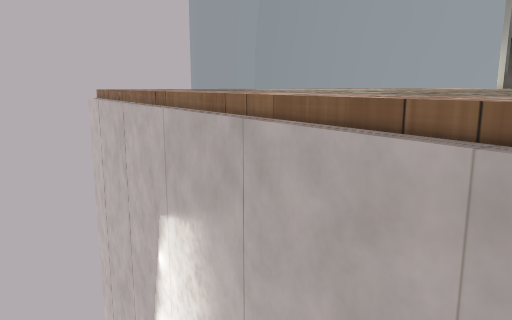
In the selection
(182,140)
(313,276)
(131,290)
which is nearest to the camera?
(313,276)

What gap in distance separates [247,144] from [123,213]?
1.459 m

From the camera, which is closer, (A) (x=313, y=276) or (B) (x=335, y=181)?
(B) (x=335, y=181)

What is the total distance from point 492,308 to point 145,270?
67.22 inches

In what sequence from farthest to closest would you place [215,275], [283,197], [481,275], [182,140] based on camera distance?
[182,140], [215,275], [283,197], [481,275]

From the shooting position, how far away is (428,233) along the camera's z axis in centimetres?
59.5

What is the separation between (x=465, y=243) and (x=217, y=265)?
83.2cm

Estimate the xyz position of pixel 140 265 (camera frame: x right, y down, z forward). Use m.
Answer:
(-0.587, 0.537, 2.035)

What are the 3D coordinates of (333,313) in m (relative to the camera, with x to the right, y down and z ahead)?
(0.154, 0.306, 0.797)

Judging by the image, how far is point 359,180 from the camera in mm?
703

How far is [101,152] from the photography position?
2.595 m

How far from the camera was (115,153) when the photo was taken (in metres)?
2.263

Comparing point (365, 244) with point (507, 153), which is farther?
point (365, 244)

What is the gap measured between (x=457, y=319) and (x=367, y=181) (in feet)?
0.797

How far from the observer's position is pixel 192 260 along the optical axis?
141.7 cm

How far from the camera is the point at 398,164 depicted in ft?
2.064

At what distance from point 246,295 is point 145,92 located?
3.787 ft

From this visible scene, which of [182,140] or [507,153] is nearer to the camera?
[507,153]

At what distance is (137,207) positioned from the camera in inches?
77.75

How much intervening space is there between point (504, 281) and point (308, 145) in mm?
412

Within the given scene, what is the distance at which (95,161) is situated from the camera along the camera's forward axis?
2.803 m

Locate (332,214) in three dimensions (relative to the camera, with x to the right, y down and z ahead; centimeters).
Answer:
(14.7, 10.5, 77.1)

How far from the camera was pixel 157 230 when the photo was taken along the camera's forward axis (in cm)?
173.3
